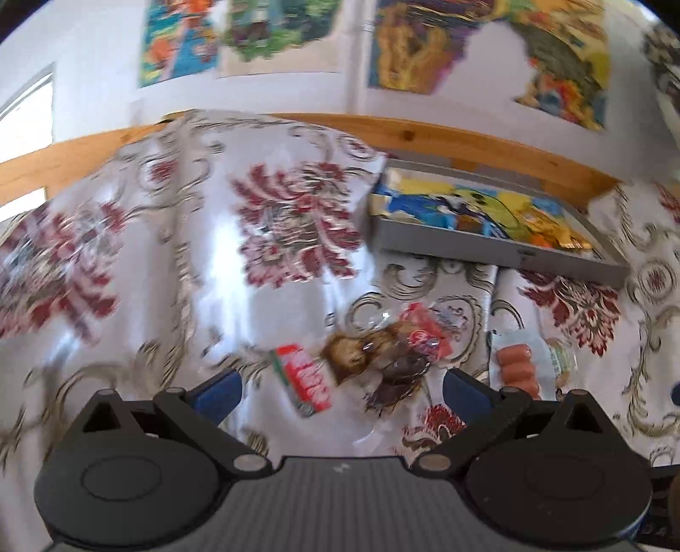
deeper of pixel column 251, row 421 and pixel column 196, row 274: Pixel column 196, row 274.
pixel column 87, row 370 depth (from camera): 0.156 meters.
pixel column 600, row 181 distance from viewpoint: 0.437 meters.
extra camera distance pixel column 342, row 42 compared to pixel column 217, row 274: 0.228 meters.
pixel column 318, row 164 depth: 0.368 meters.
